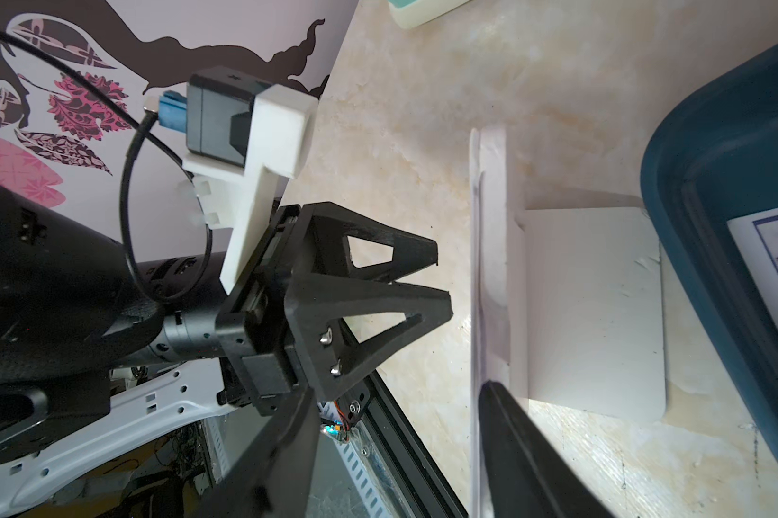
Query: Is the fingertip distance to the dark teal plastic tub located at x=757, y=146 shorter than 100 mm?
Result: nope
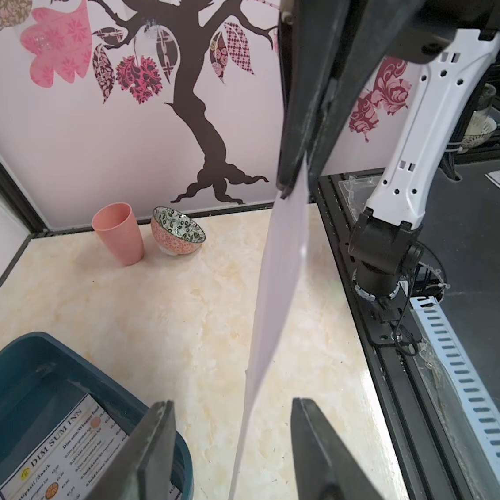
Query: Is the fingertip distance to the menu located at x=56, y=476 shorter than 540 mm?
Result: yep
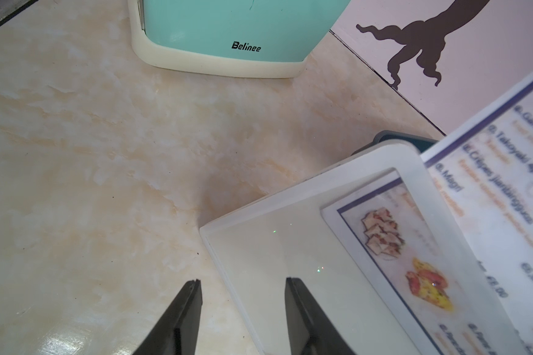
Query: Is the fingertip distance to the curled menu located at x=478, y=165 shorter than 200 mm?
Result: yep
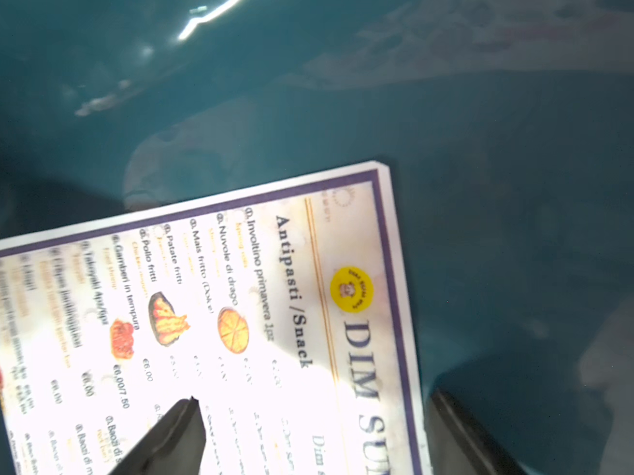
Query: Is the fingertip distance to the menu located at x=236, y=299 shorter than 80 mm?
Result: yep
